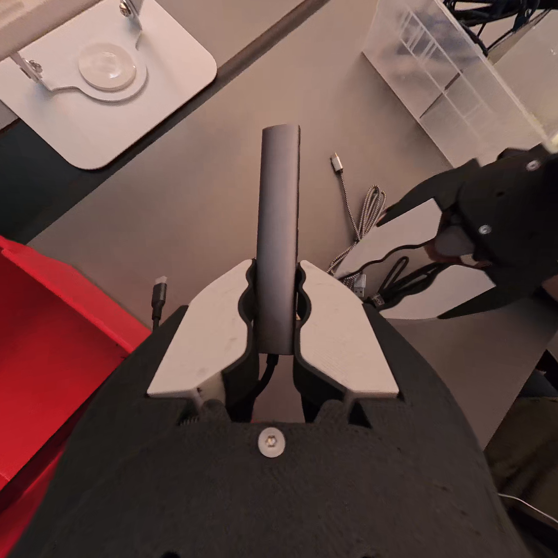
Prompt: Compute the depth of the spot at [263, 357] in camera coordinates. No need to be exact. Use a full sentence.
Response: The distance between the camera and the spot at [263, 357] comes out to 0.28 m.

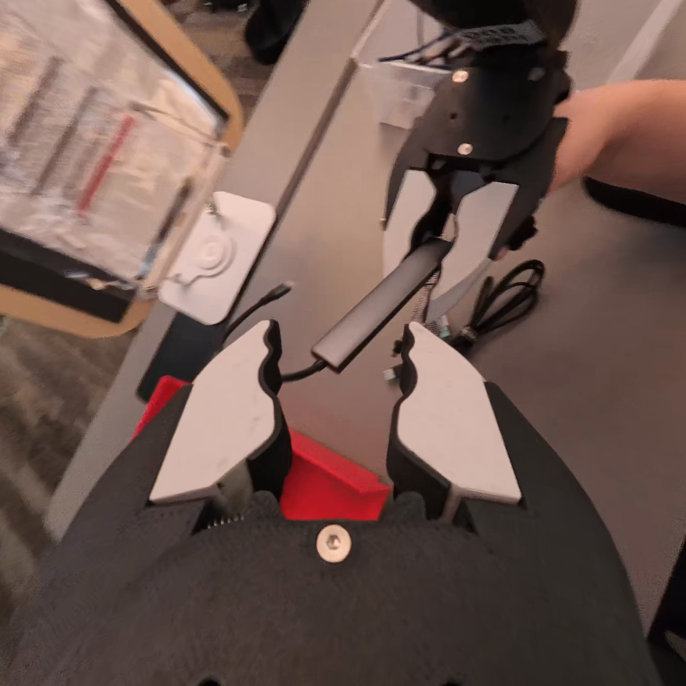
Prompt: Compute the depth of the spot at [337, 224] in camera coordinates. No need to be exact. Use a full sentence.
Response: The distance between the camera and the spot at [337, 224] comes out to 0.44 m.

